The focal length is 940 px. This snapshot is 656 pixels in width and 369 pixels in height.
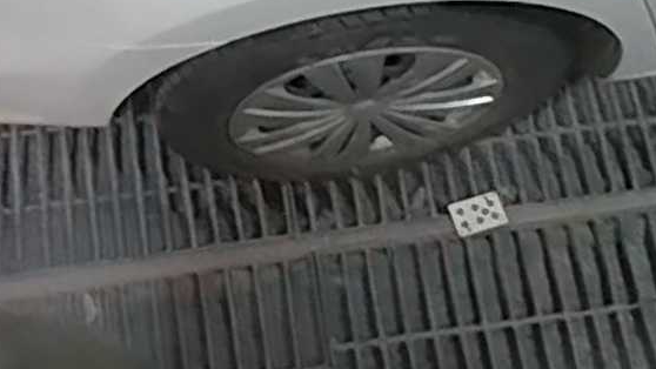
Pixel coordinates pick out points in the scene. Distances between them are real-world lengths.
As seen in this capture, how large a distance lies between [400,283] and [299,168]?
0.252 metres

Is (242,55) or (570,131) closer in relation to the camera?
(242,55)

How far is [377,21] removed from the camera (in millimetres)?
1065

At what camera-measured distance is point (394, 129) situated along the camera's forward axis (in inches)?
56.95

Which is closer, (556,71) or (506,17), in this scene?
(506,17)

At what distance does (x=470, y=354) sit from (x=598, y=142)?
1.400ft

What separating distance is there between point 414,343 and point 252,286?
0.281m

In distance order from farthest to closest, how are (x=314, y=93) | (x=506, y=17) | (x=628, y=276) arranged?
1. (x=628, y=276)
2. (x=314, y=93)
3. (x=506, y=17)

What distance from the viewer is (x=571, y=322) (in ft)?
5.015

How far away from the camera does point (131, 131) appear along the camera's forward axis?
1658mm

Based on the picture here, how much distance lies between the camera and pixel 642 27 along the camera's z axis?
1.176m

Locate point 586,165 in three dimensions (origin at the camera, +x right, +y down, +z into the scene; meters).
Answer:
(0.438, -0.033, 1.606)

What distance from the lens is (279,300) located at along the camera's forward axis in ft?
5.104

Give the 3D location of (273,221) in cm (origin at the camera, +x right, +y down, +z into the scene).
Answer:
(-9.3, 6.3, 159.6)

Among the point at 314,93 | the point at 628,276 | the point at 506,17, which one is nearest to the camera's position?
the point at 506,17

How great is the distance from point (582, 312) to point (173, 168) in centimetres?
72.6

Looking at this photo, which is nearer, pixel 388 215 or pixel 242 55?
pixel 242 55

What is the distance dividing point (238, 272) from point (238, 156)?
0.223 m

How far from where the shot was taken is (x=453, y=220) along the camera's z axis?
158.1cm

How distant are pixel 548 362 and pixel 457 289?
18.1 centimetres

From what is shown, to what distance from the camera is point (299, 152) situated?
145.2 centimetres

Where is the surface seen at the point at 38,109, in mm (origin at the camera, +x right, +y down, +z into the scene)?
(-348, -89, 1123)

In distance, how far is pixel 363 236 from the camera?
5.179ft
